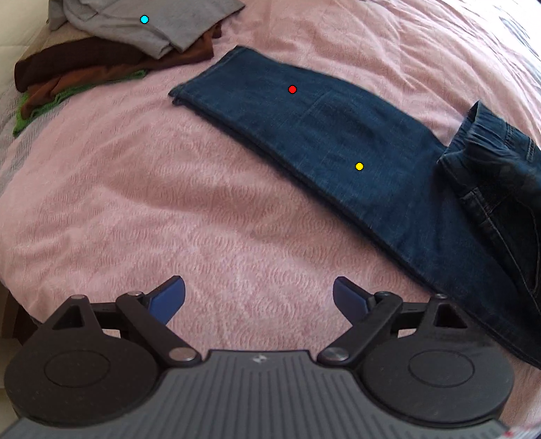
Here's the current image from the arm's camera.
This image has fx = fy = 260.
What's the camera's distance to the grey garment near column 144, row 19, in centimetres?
28.1
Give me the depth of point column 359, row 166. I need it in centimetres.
22.9
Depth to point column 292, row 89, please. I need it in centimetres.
26.6
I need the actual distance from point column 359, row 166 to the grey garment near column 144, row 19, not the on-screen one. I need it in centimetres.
38.2
